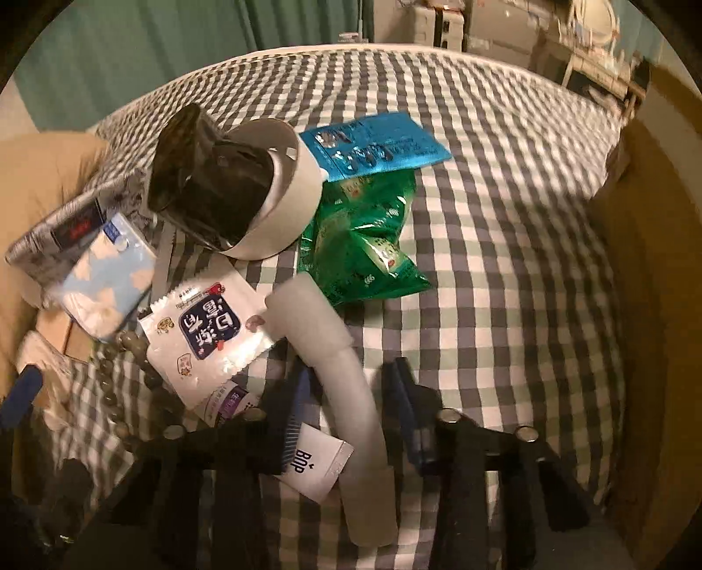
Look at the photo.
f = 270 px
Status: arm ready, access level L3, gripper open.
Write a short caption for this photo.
A robot gripper reaches toward a white tube-like object among assorted packets on a checkered cloth.

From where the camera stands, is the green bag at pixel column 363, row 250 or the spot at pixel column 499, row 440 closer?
The spot at pixel column 499, row 440.

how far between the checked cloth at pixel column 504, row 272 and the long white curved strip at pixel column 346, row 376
0.101 meters.

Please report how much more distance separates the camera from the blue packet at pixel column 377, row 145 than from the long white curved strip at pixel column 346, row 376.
0.069 meters.

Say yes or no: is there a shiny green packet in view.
Yes, there is.

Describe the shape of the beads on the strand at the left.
Round

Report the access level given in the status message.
L3

